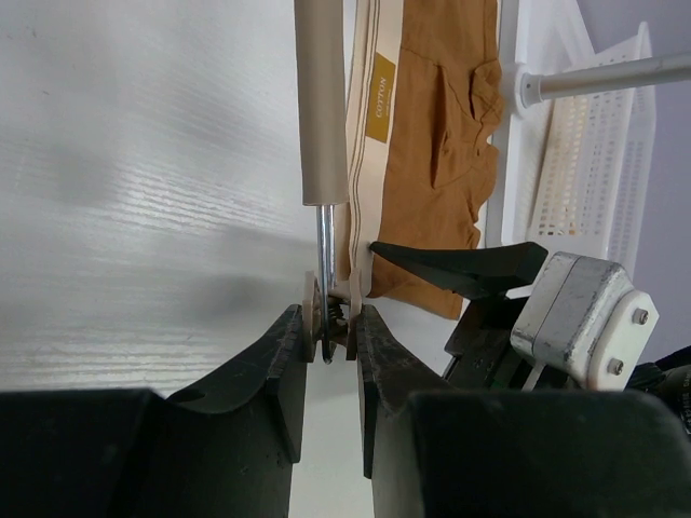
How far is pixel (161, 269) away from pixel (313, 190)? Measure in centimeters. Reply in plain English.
Straight line: 11.0 centimetres.
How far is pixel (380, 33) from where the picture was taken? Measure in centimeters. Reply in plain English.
Pixel (380, 33) sits about 29.2 centimetres away.
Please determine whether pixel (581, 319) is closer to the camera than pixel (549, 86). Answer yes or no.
yes
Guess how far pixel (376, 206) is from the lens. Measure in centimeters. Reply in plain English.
Depth: 30.7 centimetres.
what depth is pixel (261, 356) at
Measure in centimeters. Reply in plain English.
Looks like 9.5 centimetres.
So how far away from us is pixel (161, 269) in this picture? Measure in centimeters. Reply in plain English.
Approximately 19.4 centimetres.
